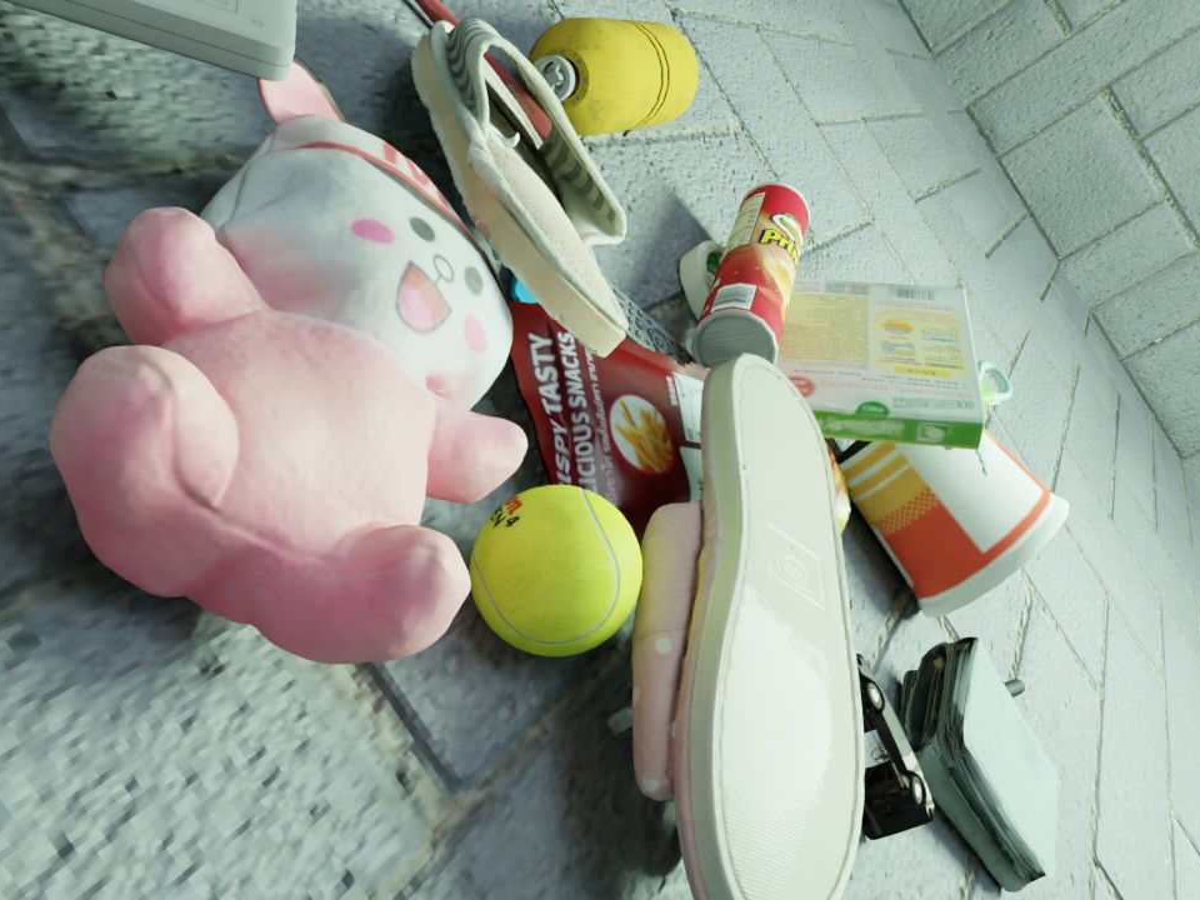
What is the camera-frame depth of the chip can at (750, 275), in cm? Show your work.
Edges: (774, 184), (731, 360)
Real span across the line of sight ≈ 11.7 cm
Span in the image = √((774 - 731)² + (360 - 184)²) = 181 px
Focal length ≈ 1150 px
Distance = focal length × real span / span in the image = 1150 × 11.7 / 181 = 74.3 cm
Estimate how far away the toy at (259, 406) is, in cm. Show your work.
Edges: (105, 268), (528, 448)
Real span across the line of sight ≈ 15.4 cm
Span in the image = √((528 - 105)² + (448 - 268)²) = 460 px
Distance = focal length × real span / span in the image = 1150 × 15.4 / 460 = 38.5 cm
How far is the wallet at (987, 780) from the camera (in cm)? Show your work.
Edges: (924, 655), (1046, 876)
Real span across the line of sight ≈ 15.6 cm
Span in the image = √((1046 - 924)² + (876 - 655)²) = 252 px
Distance = focal length × real span / span in the image = 1150 × 15.6 / 252 = 71.2 cm
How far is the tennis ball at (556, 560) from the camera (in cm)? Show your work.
Edges: (469, 570), (643, 571)
Real span across the line of sight ≈ 6.6 cm
Span in the image = √((643 - 469)² + (571 - 570)²) = 174 px
Distance = focal length × real span / span in the image = 1150 × 6.6 / 174 = 43.6 cm
